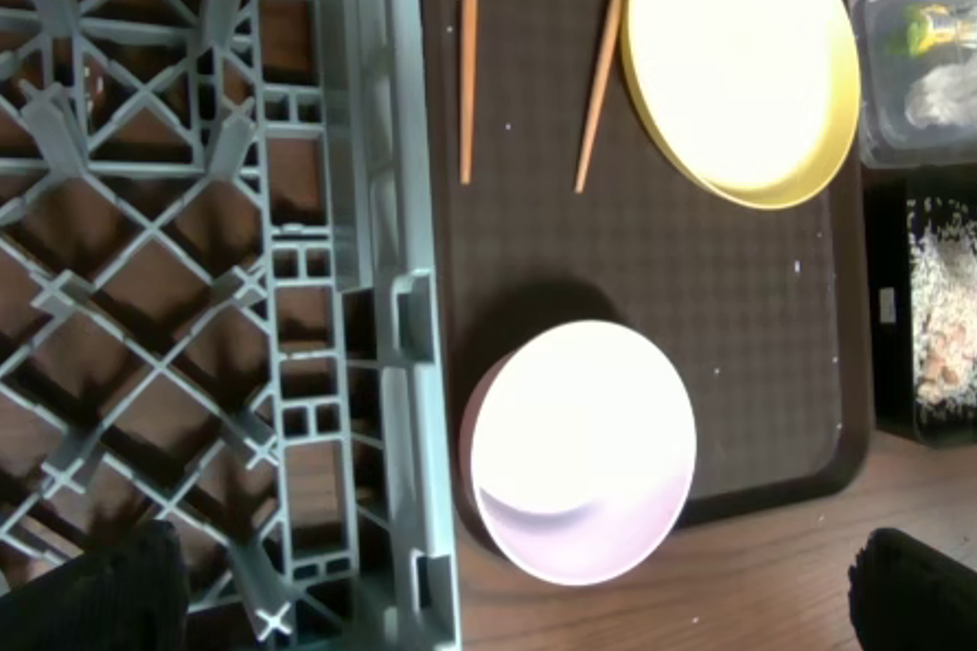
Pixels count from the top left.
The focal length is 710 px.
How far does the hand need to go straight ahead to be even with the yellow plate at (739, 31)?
In the pointing direction, the distance still to close between the jaws and the yellow plate at (739, 31) is 39.2 cm.

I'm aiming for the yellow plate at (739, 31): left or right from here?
In the photo, the yellow plate at (739, 31) is found to the right of the gripper.

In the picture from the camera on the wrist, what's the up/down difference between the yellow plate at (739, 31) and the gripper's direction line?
Relative to where the jaws point in the wrist view, the yellow plate at (739, 31) is 3.4 cm up.

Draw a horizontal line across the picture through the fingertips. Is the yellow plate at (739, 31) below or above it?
The yellow plate at (739, 31) appears above the fingertips in the picture.

